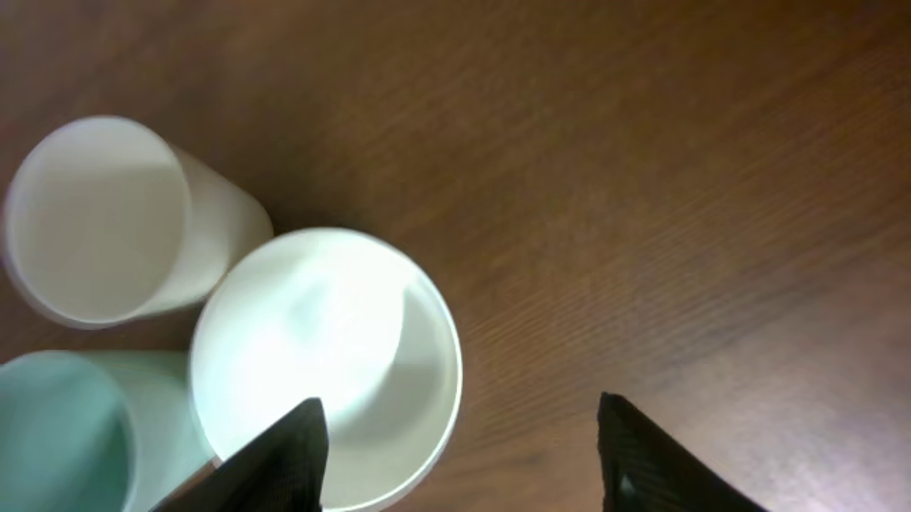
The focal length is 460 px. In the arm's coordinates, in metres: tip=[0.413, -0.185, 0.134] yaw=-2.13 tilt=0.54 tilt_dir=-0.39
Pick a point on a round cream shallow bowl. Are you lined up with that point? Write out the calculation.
Round cream shallow bowl: pixel (390, 424)
Where the gripper would land: (480, 352)
Error right in the picture ≈ -0.045 m
Error up in the picture ≈ -0.037 m
Picture right, in the arm's axes = (cos(yaw), sin(yaw)) = (cos(-2.13), sin(-2.13)) = (-0.531, -0.848)
Picture up, in the arm's axes = (-sin(yaw), cos(yaw)) = (0.848, -0.531)
Move = error right · picture right + error up · picture up = -0.045 · (-0.531, -0.848) + (-0.037) · (0.848, -0.531) = (-0.007, 0.058) m
Target = tip + move = (0.413, -0.185) + (-0.007, 0.058) = (0.406, -0.127) m
Length of the move = √((-0.007)² + 0.058²) = 0.058 m
Lined up (within 0.02 m)? 0.058 ≥ 0.02, so no
